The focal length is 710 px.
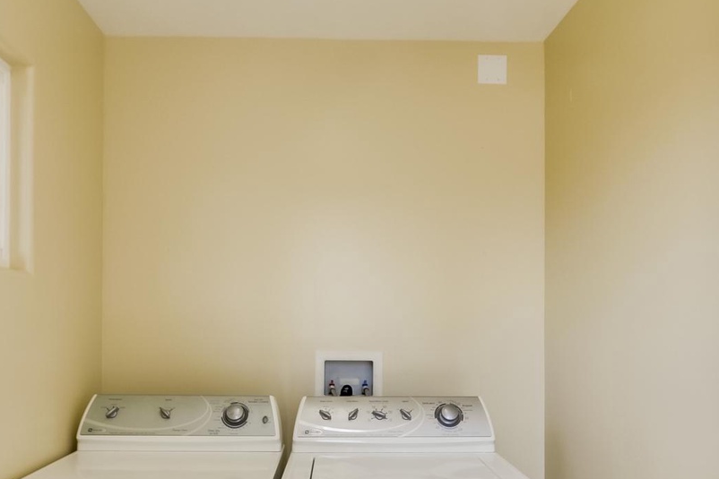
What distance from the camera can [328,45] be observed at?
2.87 m

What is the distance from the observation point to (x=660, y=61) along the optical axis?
1841mm

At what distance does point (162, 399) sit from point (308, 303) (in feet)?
2.23

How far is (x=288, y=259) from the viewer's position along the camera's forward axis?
2776 millimetres

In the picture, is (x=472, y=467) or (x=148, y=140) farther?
(x=148, y=140)

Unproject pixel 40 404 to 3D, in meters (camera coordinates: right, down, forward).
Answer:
(-0.94, 0.49, 2.07)

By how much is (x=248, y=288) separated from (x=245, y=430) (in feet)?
2.08

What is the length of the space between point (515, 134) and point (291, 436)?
149 cm

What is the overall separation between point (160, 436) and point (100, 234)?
88 centimetres

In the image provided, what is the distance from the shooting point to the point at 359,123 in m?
2.84

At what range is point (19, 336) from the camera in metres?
1.93

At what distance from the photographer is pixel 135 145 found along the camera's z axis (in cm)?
280

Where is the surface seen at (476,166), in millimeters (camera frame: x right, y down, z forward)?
(468, -287, 2846)

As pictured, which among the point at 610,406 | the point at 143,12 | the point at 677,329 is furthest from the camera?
the point at 143,12

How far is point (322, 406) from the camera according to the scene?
239cm

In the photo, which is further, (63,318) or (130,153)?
(130,153)

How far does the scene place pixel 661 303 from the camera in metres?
1.79

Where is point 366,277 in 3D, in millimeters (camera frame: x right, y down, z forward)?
(27, 154, 2783)

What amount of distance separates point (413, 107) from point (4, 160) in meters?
1.51

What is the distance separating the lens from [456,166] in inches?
112

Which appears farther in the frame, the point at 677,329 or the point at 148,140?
the point at 148,140

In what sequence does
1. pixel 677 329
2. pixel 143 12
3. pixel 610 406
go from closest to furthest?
1. pixel 677 329
2. pixel 610 406
3. pixel 143 12

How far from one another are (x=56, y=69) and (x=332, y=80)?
1.02m
